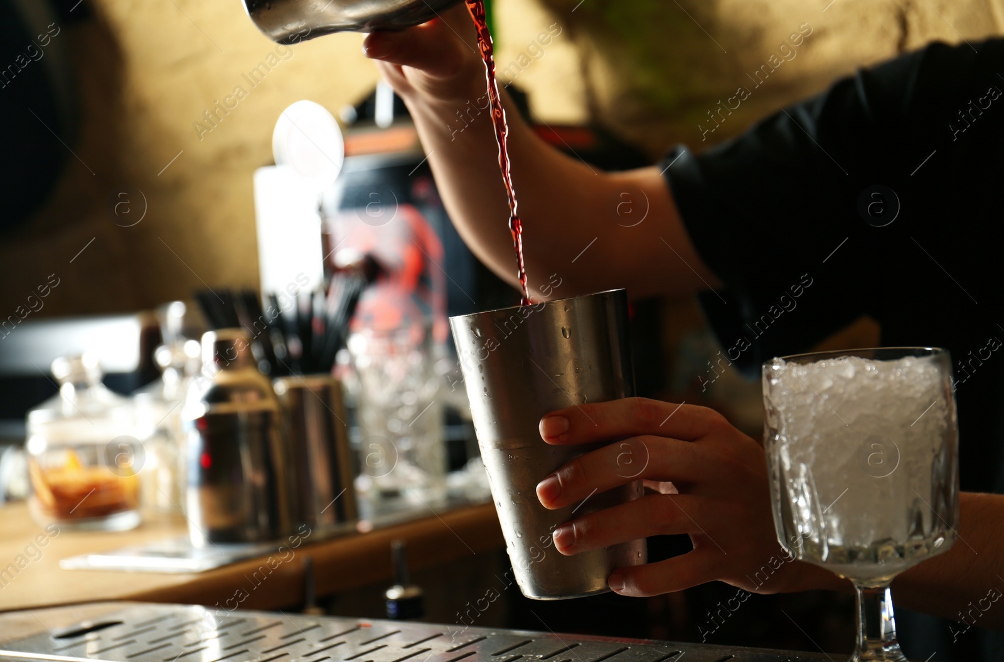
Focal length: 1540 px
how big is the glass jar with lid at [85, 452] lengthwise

approximately 0.160 meters

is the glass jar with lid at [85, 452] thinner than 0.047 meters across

no

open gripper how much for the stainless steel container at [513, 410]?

approximately 0.092 meters

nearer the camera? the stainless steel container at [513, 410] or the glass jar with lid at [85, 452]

the stainless steel container

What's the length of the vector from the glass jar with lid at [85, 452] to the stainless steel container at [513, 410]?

approximately 0.660 meters

